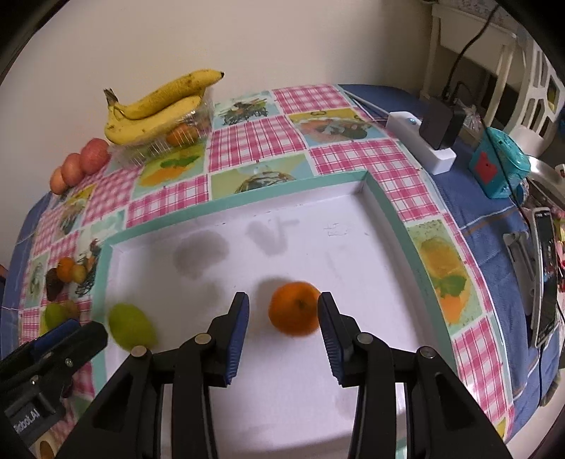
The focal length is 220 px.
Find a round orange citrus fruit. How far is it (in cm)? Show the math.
Pixel: (295, 308)
Edges: (292, 336), (295, 281)
Apparent span = √((295 − 292)² + (336 − 281)²) = 55 px
Physical span ≈ 3.6 cm
Depth = focal length × physical span / apparent span = 220 × 3.6 / 55 = 14.4 cm
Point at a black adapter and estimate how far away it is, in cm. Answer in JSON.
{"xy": [436, 141], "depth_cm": 20.1}
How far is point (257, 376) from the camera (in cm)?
13.9
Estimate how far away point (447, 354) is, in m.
0.11
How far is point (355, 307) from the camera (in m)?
0.16
